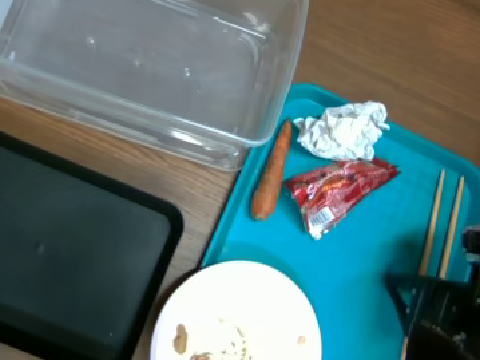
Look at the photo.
the white plate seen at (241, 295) side relative to gripper (left/right): Right.
axial distance tip to the white plate: 12.0 inches.
